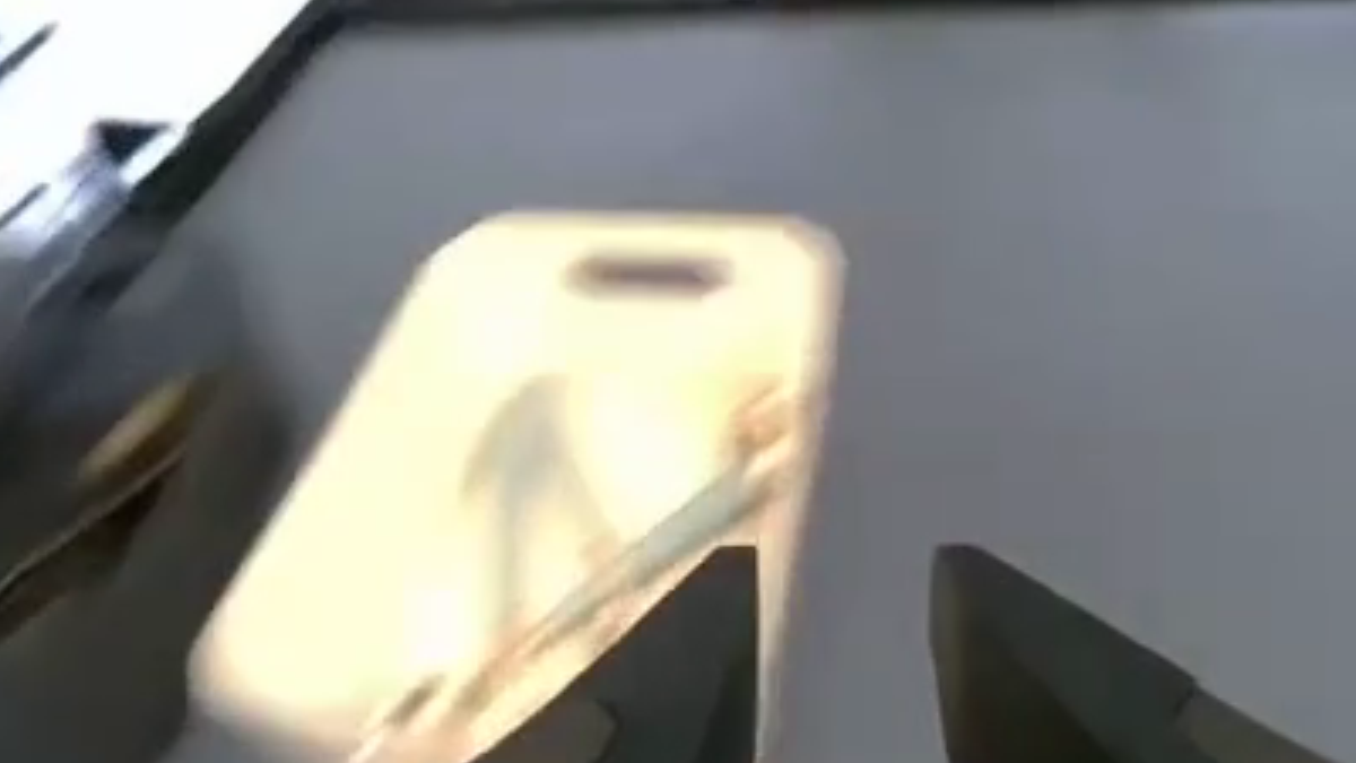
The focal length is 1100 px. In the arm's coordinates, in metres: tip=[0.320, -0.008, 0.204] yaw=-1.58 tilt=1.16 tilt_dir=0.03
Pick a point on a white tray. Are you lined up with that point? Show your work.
White tray: pixel (506, 510)
Where the gripper would land if lowered vertically: below the image
Offset right in the image ≈ -0.112 m
Offset up in the image ≈ 0.186 m
Image right, in the arm's axes = (cos(yaw), sin(yaw)) = (cos(-1.58), sin(-1.58)) = (-0.009, -1.000)
Image up, in the arm's axes = (-sin(yaw), cos(yaw)) = (1.000, -0.009)
Move = offset right · image right + offset up · image up = -0.112 · (-0.009, -1.000) + 0.186 · (1.000, -0.009) = (0.187, 0.110) m
Goal = tip + move = (0.320, -0.008) + (0.187, 0.110) = (0.507, 0.102) m
Length of the move = √(0.187² + 0.110²) = 0.217 m
Lined up (within 0.02 m)? 0.217 ≥ 0.02, so no
